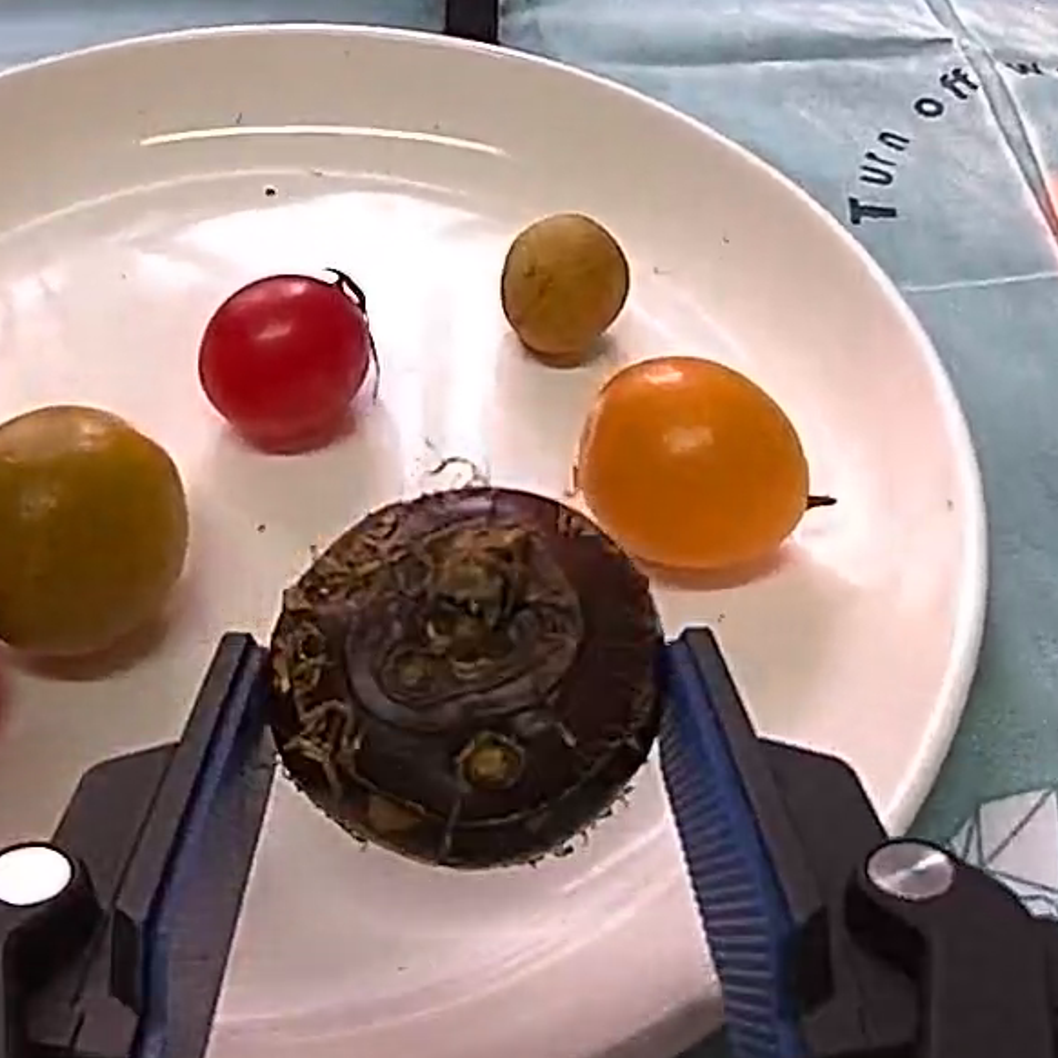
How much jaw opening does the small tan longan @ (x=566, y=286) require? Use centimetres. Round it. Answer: About 3 centimetres
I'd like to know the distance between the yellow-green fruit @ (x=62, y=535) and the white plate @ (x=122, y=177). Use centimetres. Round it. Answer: About 13 centimetres
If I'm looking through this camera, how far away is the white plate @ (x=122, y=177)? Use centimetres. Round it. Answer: About 26 centimetres
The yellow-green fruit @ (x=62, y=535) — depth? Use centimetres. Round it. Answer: About 16 centimetres
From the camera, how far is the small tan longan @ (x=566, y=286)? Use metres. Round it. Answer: About 0.22 metres
